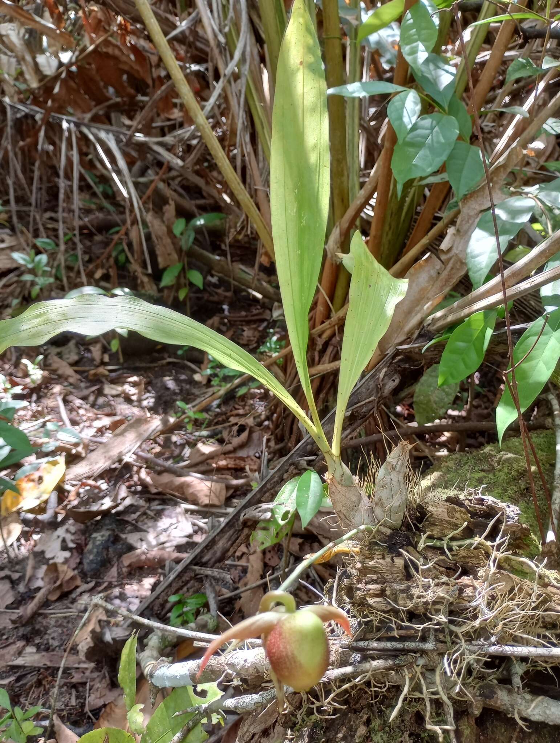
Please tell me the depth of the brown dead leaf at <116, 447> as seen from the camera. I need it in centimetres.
About 93.6 centimetres
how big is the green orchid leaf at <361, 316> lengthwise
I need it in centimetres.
About 18.9 centimetres
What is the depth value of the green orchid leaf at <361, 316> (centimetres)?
About 49.4 centimetres
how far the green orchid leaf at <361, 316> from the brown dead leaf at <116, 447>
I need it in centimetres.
About 57.9 centimetres
